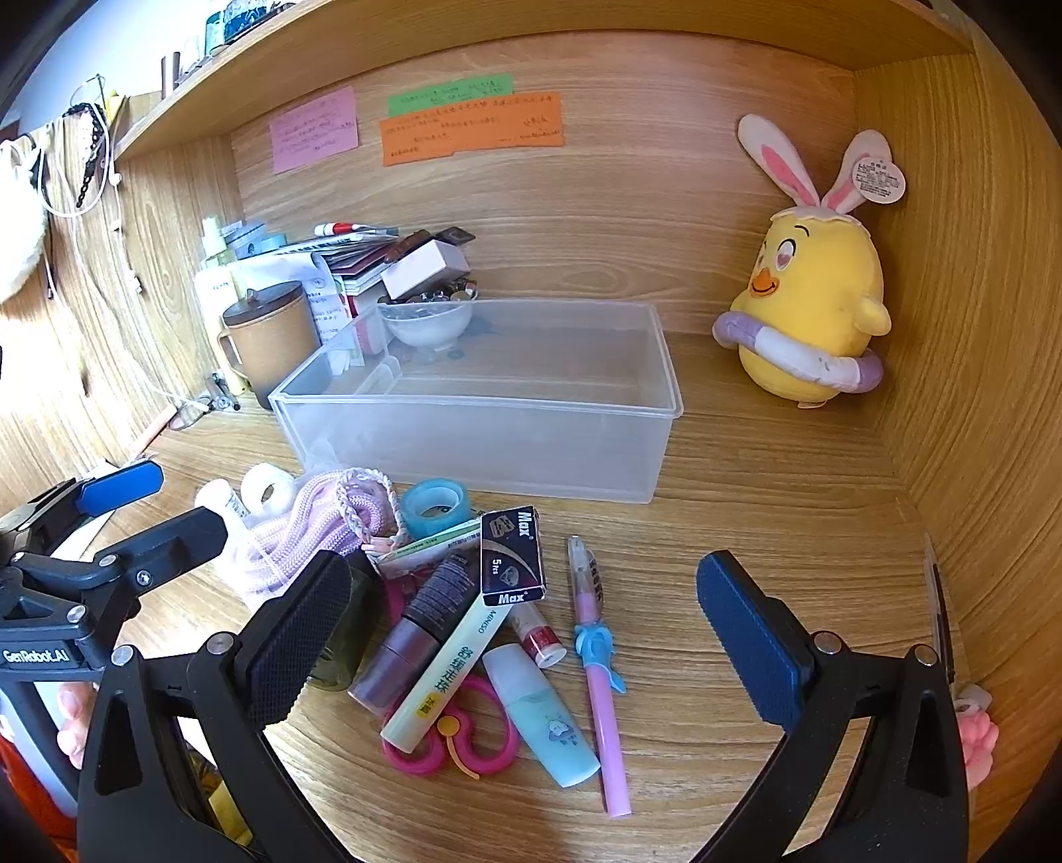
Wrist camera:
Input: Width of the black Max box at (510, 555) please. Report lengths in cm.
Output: 2.7
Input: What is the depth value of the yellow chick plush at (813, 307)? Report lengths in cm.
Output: 23.9
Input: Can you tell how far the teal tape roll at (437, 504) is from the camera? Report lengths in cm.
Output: 23.2
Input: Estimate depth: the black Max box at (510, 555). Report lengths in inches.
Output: 7.1
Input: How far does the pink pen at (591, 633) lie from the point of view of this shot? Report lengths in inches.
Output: 6.8
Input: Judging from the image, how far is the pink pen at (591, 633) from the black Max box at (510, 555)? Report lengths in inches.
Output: 2.1
